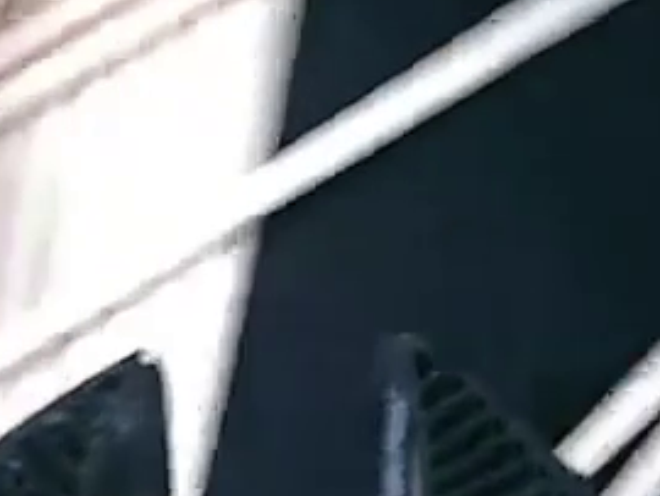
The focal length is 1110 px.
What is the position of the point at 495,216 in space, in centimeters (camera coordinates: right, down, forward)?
(2.9, -0.6, 19.9)

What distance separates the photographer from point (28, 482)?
109mm

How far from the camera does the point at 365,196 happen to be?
194 millimetres

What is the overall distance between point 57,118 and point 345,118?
0.163ft

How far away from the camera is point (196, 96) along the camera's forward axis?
18.8 centimetres

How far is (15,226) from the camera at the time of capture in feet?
0.590

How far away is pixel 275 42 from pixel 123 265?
4.7 centimetres

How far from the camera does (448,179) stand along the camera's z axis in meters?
0.197

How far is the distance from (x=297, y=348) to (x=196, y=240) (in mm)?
26

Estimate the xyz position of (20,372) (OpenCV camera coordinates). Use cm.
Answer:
(-5.1, 2.1, 18.0)

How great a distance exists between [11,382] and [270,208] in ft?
0.171

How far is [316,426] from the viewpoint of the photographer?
0.630 feet

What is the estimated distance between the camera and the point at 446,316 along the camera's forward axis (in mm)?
197

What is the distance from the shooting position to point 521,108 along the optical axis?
0.658 ft

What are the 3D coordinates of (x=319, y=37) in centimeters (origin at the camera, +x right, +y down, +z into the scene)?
(-0.2, -3.7, 19.3)

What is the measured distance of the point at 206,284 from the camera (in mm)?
186
